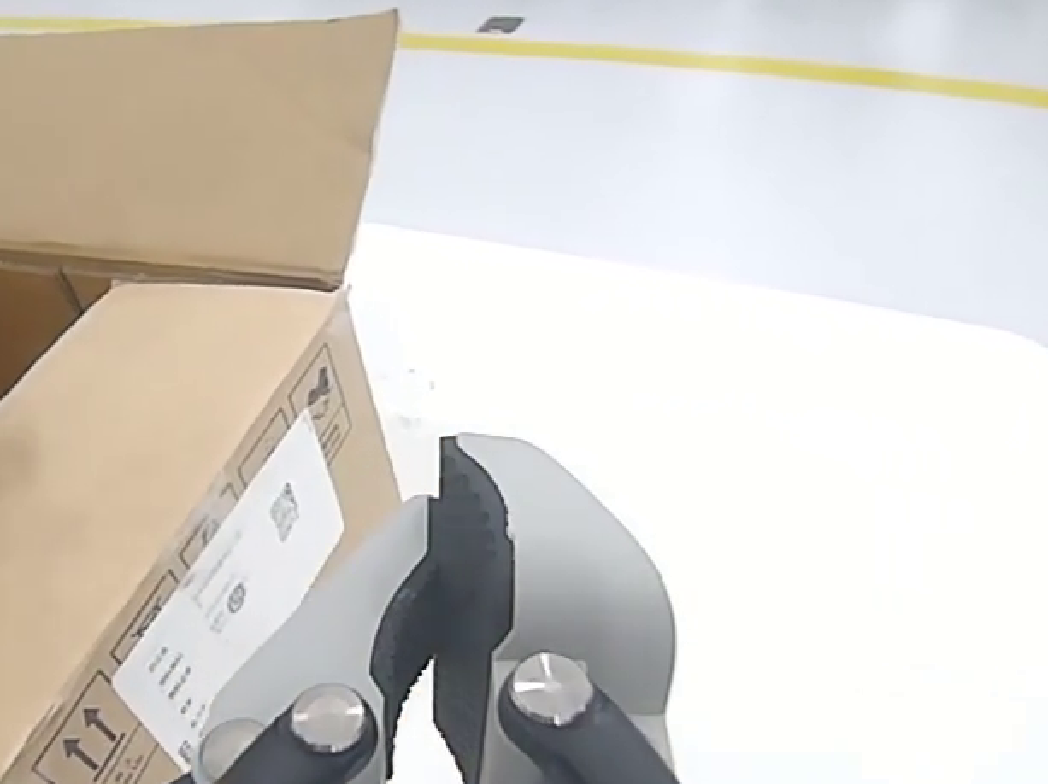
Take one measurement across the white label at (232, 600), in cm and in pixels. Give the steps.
Real size ~ 12.4 cm
Endpoints: (144, 729), (325, 465)
Size in pixels = sqrt((325 - 144)**2 + (729 - 465)**2) = 320 px
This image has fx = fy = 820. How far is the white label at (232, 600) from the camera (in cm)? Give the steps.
Depth = focal length * real size / size in pixels = 820 * 12.4 / 320 = 31.8 cm
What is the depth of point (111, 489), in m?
0.279
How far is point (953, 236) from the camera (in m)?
1.526
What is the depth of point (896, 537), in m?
0.404
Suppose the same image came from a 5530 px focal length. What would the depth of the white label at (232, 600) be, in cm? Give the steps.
Depth = focal length * real size / size in pixels = 5530 * 12.4 / 320 = 214.3 cm
